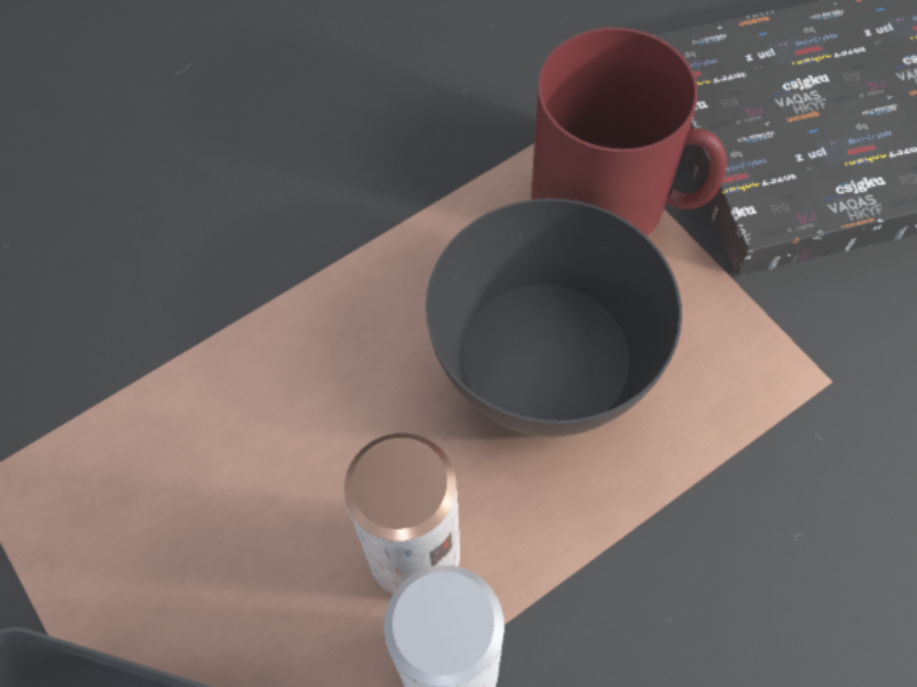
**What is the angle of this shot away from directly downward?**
27°

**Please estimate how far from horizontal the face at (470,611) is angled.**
0°

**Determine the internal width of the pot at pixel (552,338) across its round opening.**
14.4 cm

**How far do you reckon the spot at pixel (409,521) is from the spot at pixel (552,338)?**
22.0 cm

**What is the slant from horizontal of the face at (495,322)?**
0°

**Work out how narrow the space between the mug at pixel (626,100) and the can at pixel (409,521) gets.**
20.8 cm

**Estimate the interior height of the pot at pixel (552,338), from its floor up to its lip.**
6.9 cm

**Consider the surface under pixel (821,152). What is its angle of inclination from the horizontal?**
0°

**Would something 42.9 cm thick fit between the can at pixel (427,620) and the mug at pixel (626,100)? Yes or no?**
no

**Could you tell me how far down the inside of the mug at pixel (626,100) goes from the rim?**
11.0 cm

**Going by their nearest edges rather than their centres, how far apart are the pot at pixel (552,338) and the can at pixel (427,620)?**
10.1 cm

